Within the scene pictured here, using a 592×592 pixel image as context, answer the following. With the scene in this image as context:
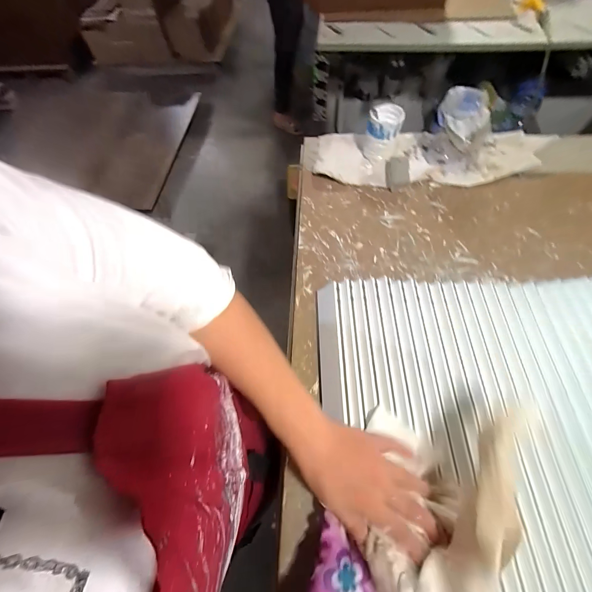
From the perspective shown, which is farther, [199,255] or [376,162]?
[376,162]

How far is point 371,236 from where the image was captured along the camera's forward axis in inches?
20.52

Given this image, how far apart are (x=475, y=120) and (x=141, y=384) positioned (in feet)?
2.144

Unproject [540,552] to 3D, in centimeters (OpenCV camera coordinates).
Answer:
(26.1, 27.4, 30.0)

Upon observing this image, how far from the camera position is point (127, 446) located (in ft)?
0.510

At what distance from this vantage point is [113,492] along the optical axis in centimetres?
14.3

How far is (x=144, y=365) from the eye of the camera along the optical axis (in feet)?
0.570

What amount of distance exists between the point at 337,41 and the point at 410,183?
73.1cm

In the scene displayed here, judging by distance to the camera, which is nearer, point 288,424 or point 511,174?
point 288,424

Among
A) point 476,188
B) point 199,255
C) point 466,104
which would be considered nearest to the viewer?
point 199,255

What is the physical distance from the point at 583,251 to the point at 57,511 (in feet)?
2.381

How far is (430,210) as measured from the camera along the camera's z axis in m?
0.545

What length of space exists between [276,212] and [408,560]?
1684mm

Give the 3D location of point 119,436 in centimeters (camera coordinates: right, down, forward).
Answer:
(-9.6, 7.6, 15.3)

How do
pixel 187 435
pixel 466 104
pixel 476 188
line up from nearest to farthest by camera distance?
pixel 187 435 → pixel 466 104 → pixel 476 188

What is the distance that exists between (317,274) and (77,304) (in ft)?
1.228

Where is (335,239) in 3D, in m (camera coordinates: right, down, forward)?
(0.074, -0.106, 0.526)

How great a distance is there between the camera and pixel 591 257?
47.9 cm

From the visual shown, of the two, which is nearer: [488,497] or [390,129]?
[488,497]

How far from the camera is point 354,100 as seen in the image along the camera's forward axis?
134.8 cm

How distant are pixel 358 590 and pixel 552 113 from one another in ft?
6.419

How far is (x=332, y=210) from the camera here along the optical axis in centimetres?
55.6

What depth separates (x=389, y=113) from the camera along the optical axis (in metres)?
0.576
